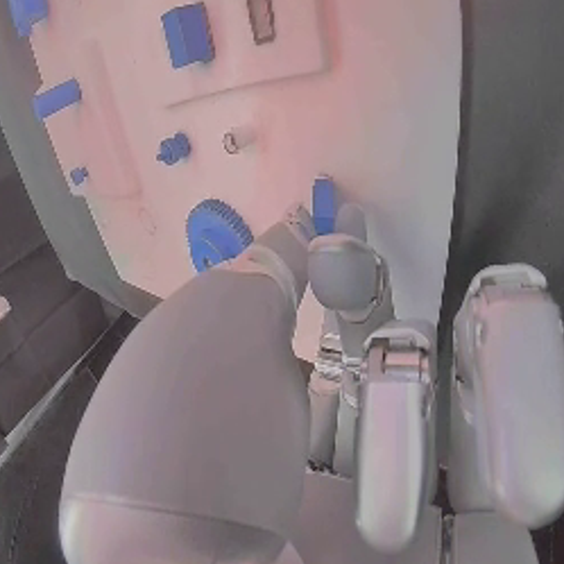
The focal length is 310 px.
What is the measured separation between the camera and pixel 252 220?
190mm

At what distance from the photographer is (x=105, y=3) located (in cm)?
15.6

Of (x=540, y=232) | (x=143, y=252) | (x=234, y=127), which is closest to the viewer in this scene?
(x=540, y=232)

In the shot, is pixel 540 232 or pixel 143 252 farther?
pixel 143 252

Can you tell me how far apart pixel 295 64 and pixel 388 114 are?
1.63 inches

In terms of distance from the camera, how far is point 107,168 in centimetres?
23.6

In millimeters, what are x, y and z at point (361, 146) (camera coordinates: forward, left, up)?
(128, -35, 48)

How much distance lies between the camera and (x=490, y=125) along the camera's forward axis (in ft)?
0.32

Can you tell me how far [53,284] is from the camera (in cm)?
106.3

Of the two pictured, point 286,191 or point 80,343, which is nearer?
point 286,191

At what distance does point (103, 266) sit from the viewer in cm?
42.9

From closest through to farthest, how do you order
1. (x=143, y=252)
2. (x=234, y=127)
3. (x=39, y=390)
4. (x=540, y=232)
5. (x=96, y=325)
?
(x=540, y=232) → (x=234, y=127) → (x=143, y=252) → (x=39, y=390) → (x=96, y=325)

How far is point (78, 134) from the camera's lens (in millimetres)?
236

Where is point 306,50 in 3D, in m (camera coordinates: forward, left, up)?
(0.110, -0.010, 0.074)

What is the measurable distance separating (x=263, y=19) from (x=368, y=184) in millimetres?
74

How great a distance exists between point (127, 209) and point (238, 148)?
0.605ft

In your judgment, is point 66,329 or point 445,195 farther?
point 66,329

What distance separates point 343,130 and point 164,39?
108mm

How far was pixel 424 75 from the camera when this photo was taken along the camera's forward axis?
98 millimetres

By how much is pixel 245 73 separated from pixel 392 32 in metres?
0.07

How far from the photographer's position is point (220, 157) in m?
0.18

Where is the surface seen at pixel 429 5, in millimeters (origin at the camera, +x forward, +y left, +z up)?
(84, -51, 78)

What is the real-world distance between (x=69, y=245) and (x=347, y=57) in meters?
0.58
